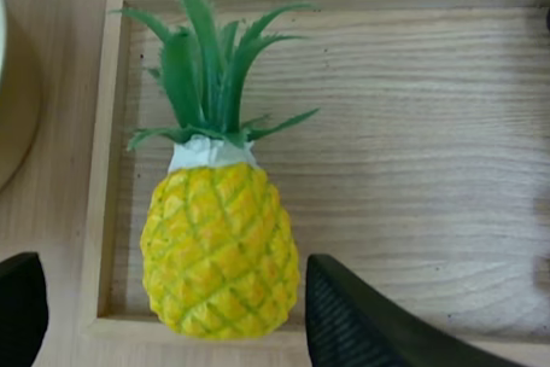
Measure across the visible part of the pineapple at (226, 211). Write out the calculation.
Physical size ≈ 10.6 cm
Endpoints: (217, 29), (233, 338)
Size in the image = √((233 - 217)² + (338 - 29)²) = 309 px
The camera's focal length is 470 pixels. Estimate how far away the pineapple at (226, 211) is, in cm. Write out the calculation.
Distance from the camera = focal length × physical size / size in the image = 470 × 10.6 / 309 = 16.1 cm
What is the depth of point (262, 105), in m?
0.219
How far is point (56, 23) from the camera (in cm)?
24.9
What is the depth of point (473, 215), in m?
0.198
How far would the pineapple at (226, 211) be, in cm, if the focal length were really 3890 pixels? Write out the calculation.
Distance from the camera = focal length × physical size / size in the image = 3890 × 10.6 / 309 = 133.4 cm
